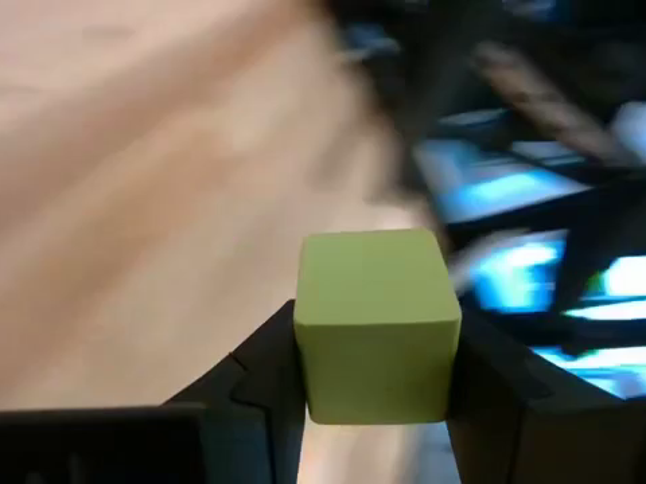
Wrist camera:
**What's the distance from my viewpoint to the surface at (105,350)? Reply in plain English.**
Relative to the camera, the surface at (105,350) sits at a depth of 0.202 m.

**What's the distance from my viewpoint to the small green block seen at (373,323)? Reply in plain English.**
Relative to the camera, the small green block seen at (373,323) sits at a depth of 0.077 m.

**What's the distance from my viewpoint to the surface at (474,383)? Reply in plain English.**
Relative to the camera, the surface at (474,383) sits at a depth of 0.075 m.

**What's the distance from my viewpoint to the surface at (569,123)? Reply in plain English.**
Relative to the camera, the surface at (569,123) sits at a depth of 0.176 m.

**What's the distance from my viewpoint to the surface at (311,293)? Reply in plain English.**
Relative to the camera, the surface at (311,293) sits at a depth of 0.084 m.

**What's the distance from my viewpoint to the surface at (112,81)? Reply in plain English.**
Relative to the camera, the surface at (112,81) sits at a depth of 0.243 m.

